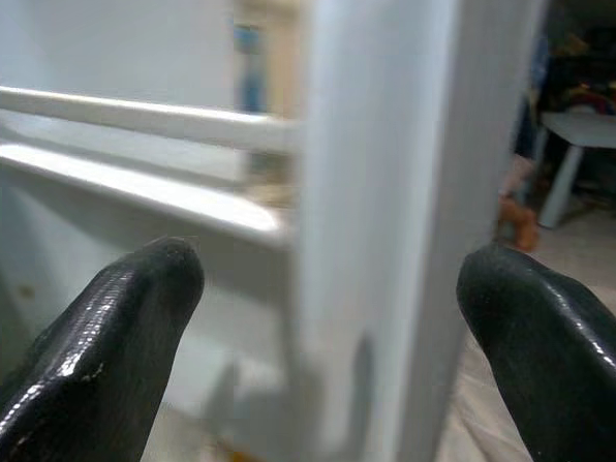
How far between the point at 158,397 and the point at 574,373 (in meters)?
0.074

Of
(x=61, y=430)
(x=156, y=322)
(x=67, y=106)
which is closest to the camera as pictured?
(x=61, y=430)

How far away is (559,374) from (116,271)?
78mm

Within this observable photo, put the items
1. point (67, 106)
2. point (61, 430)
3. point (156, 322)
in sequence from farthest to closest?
1. point (67, 106)
2. point (156, 322)
3. point (61, 430)

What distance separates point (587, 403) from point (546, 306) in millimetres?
16

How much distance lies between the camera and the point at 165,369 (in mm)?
84

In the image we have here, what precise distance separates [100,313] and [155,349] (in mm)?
15

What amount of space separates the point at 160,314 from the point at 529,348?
6.9cm

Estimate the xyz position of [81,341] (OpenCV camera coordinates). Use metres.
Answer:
(-0.033, 0.016, 0.060)

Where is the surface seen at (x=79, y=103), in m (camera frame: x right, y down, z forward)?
(-0.162, -0.090, 0.292)

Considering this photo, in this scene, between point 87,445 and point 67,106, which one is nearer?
point 87,445

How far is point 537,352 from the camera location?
7.3cm

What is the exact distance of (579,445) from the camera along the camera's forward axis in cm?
6.4

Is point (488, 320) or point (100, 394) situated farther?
point (488, 320)

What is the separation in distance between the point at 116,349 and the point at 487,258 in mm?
77

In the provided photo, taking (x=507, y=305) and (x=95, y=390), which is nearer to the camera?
(x=95, y=390)

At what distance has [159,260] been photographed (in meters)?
0.082

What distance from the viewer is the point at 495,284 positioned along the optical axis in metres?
0.087

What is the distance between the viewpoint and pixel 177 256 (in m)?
0.089

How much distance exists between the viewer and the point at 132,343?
2.62 inches

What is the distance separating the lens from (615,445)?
0.059 m

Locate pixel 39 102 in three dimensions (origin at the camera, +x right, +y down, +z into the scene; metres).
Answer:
(-0.203, -0.097, 0.312)

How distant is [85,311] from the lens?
0.065 metres
